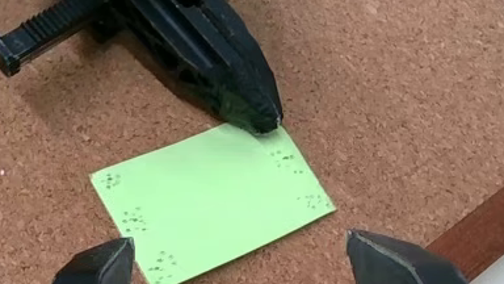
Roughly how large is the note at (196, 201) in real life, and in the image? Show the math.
Physical size ~ 7.5 cm
Opposite edges: (122, 235), (302, 155)
Size in the image = sqrt((302 - 122)**2 + (235 - 155)**2) = 197 px
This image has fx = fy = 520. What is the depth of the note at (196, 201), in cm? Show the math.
Distance from the camera = focal length * physical size / size in the image = 520 * 7.5 / 197 = 19.8 cm
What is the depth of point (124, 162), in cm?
19.3
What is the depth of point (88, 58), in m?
0.214
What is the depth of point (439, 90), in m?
0.215
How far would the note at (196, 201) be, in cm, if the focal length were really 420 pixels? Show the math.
Distance from the camera = focal length * physical size / size in the image = 420 * 7.5 / 197 = 16.0 cm
